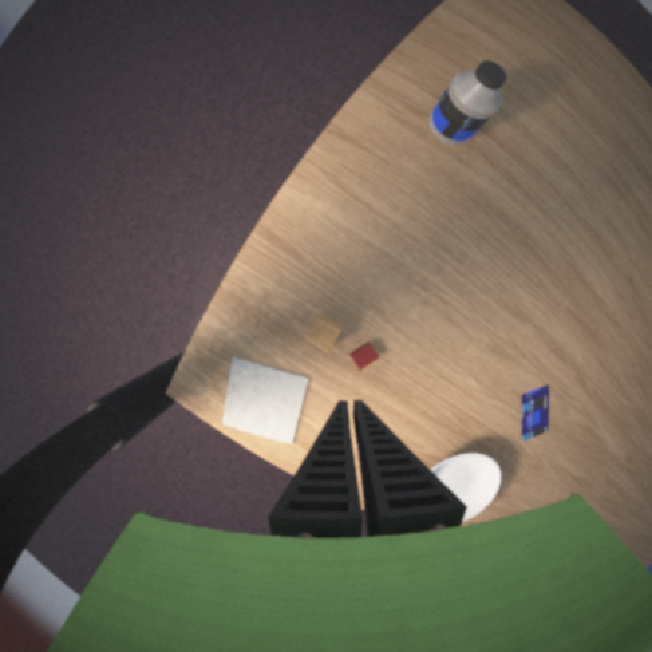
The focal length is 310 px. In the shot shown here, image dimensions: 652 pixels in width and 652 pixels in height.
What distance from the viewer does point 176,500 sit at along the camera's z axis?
1.418 metres

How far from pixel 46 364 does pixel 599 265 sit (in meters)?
2.348

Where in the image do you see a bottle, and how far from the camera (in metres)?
[467,103], 0.241 metres

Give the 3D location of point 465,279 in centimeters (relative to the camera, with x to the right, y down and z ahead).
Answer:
(17.7, -6.0, 36.7)

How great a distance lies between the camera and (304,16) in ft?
3.268

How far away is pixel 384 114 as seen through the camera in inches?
13.26

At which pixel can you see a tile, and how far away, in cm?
[264, 400], 39.8 cm

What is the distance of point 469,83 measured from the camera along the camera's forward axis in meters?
0.224

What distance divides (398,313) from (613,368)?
0.423m

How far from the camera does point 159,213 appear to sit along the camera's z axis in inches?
46.52

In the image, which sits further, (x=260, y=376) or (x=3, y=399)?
(x=3, y=399)

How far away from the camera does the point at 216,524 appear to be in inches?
56.38

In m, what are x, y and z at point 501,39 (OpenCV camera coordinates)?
(0.285, -0.473, 0.298)

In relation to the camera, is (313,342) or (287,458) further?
(287,458)

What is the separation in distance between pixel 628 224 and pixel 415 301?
1.437ft

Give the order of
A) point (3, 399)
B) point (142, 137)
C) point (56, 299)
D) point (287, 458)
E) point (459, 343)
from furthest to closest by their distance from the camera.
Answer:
point (3, 399) > point (56, 299) > point (142, 137) > point (287, 458) > point (459, 343)

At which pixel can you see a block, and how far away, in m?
(364, 355), 0.375 m

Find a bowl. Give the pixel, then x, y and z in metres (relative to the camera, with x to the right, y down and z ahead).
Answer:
(470, 479), at (0.224, 0.240, 0.409)

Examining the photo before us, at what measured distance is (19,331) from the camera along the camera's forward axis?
130.9cm

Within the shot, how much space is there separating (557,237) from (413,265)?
0.234 meters

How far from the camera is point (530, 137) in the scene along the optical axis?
328mm

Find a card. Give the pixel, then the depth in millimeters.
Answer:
[534, 413], 392 millimeters
